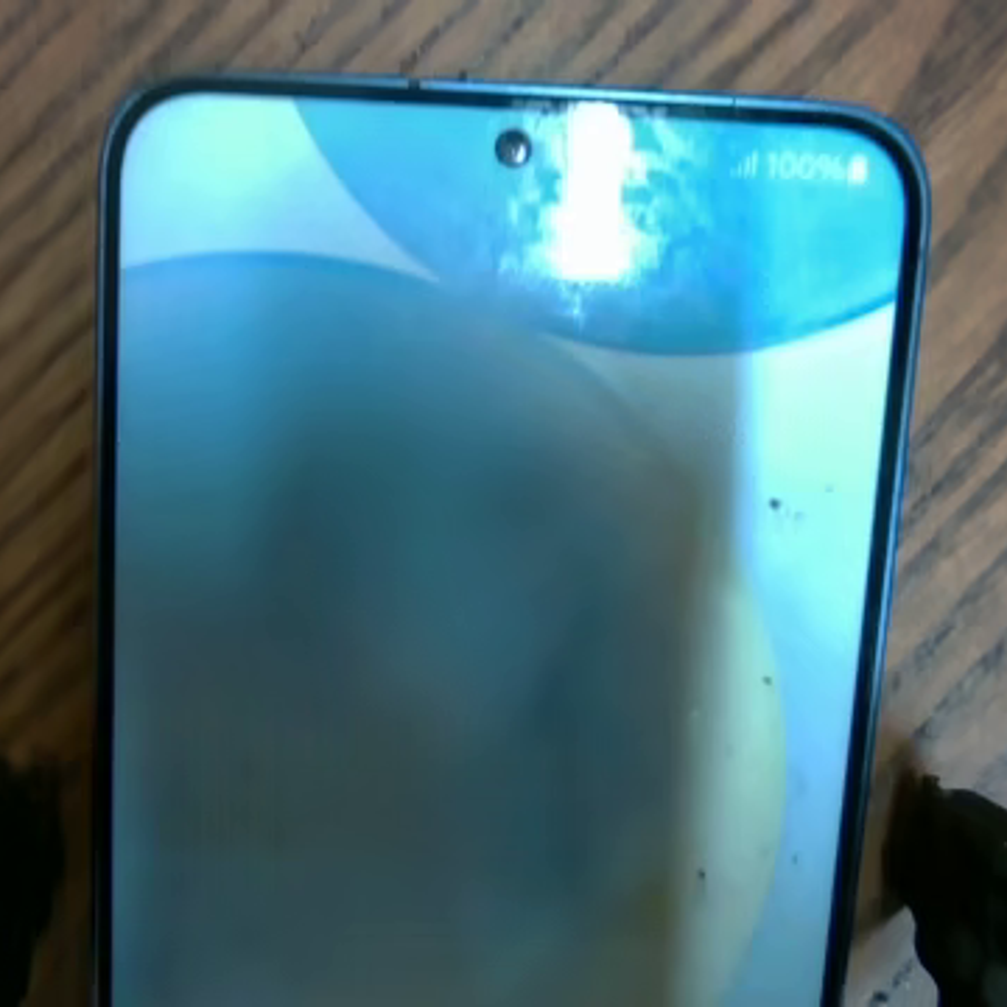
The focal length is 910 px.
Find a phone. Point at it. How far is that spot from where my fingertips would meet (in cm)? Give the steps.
Where the fingertips would meet: pixel (477, 827), depth ≈ 9.5 cm
Phone: pixel (513, 317), depth ≈ 8.3 cm
Ahead = object depth − fingertip depth = 8.3 − 9.5 = -1.2 cm
Right of the fingertips ≈ 0.3 cm
Down from the fingertips ≈ -5.1 cm
Distance = √(ahead² + right² + down²) = √((-1.2)² + 0.3² + (-5.1)²) = 5.2 cm
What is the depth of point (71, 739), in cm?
9.9
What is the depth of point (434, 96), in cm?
8.2
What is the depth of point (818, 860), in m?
0.09
